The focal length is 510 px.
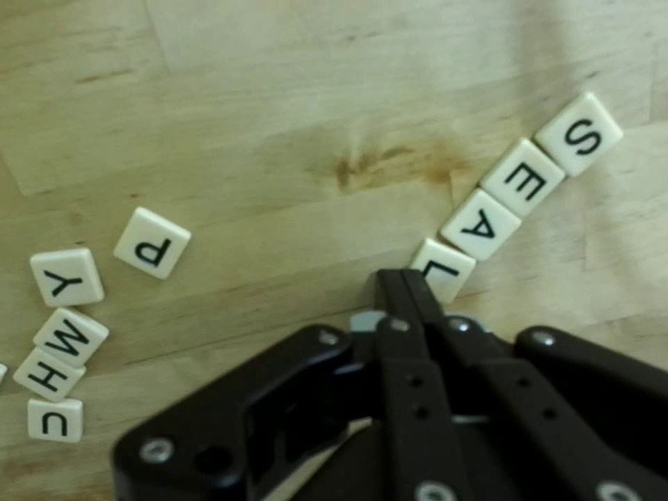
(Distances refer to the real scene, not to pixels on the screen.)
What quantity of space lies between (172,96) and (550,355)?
0.119 metres

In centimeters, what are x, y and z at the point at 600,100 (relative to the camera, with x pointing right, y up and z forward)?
(7.7, 4.4, 15.4)

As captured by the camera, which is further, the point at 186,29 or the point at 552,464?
the point at 186,29

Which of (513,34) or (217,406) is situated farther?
(513,34)

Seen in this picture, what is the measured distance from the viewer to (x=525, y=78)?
0.150 metres

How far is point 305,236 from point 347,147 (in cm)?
3.2

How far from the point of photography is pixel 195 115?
146 millimetres

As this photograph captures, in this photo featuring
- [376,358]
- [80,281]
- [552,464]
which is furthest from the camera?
[80,281]

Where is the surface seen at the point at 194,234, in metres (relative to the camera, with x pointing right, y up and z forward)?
(-0.045, 0.005, 0.162)

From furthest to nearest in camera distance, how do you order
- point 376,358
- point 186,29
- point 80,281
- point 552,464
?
point 80,281
point 186,29
point 376,358
point 552,464

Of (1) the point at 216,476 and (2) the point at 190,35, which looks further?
(2) the point at 190,35

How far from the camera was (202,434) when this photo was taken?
0.287 feet

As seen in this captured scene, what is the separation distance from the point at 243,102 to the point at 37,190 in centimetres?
6.9

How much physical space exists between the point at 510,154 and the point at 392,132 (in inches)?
1.42

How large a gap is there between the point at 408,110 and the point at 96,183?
0.096 m

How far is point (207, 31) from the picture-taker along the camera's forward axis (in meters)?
0.137

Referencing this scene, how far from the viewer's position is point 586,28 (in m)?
0.146

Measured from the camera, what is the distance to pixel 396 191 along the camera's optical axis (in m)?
0.162

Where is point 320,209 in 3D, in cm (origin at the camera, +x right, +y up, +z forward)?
(-0.4, 1.3, 16.2)

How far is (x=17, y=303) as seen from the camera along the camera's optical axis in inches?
6.59

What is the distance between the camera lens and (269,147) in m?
0.152

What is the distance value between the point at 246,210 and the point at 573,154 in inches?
3.94

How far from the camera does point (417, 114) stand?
0.498 ft
